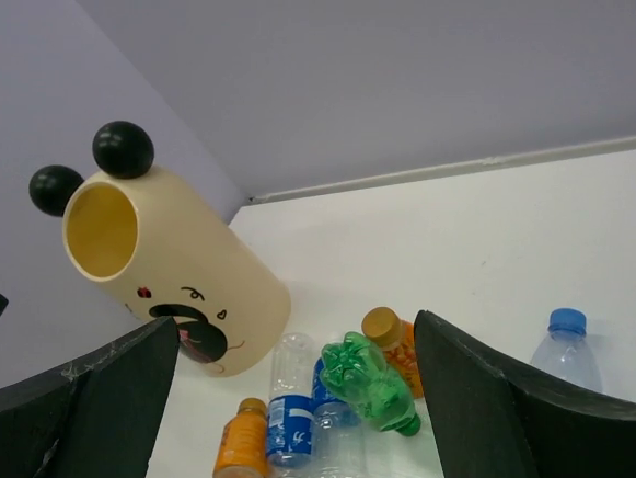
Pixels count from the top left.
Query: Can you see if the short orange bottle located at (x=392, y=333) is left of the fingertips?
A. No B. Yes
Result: A
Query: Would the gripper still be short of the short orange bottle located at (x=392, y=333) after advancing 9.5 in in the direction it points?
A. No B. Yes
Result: A
